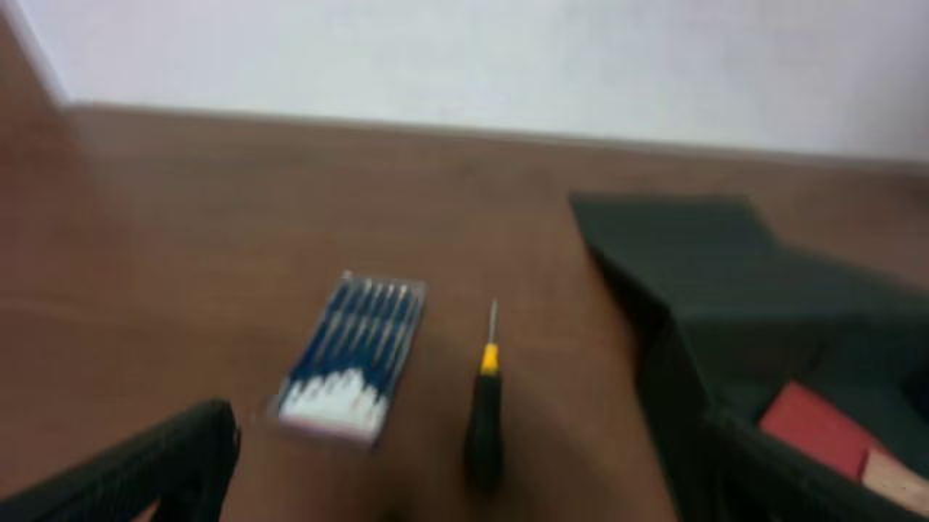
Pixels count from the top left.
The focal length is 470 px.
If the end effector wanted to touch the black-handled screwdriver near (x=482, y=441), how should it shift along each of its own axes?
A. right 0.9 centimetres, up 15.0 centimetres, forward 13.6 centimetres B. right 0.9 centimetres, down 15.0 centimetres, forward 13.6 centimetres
B
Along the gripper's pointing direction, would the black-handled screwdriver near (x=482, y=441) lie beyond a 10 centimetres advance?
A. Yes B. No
A
